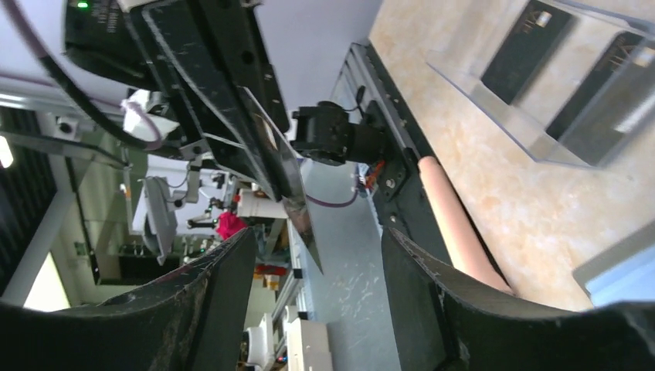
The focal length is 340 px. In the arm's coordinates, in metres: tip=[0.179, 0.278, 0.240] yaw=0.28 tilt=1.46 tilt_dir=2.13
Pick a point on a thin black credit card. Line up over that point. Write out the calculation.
Thin black credit card: pixel (542, 26)
Going straight down, the gripper lands at: (615, 266)
Error right in the picture ≈ 0.008 m, after correcting for the viewing angle (in raw pixels, the point is left of the landing spot)
Error up in the picture ≈ 0.218 m
Picture right, in the arm's axes = (cos(yaw), sin(yaw)) = (cos(0.28), sin(0.28)) = (0.961, 0.276)
Picture up, in the arm's axes = (-sin(yaw), cos(yaw)) = (-0.276, 0.961)
Move = error right × picture right + error up × picture up = 0.008 × (0.961, 0.276) + 0.218 × (-0.276, 0.961) = (-0.052, 0.212) m
Target = tip + move = (0.179, 0.278) + (-0.052, 0.212) = (0.127, 0.490) m
Distance to move = √((-0.052)² + 0.212²) = 0.218 m
Lined up before the move (within 0.02 m)? 0.218 ≥ 0.02, so no
